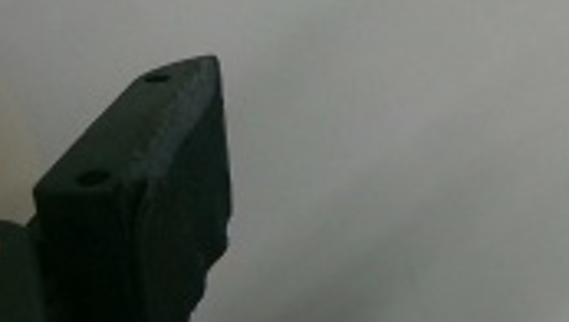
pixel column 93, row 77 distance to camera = 17.2 centimeters.
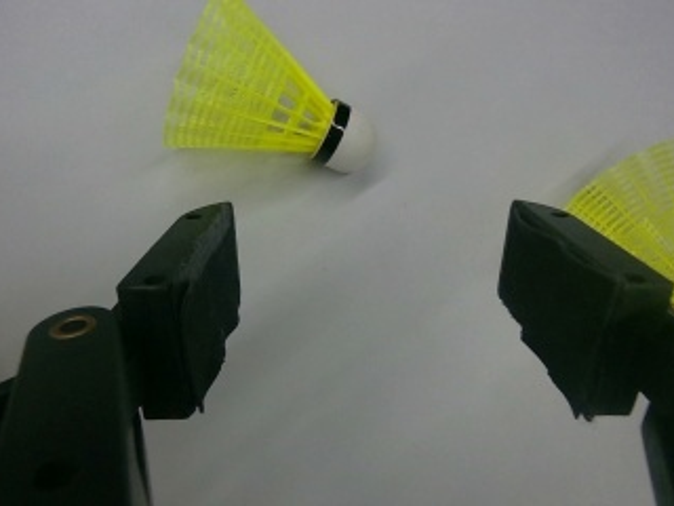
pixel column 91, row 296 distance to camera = 17.6 centimeters.
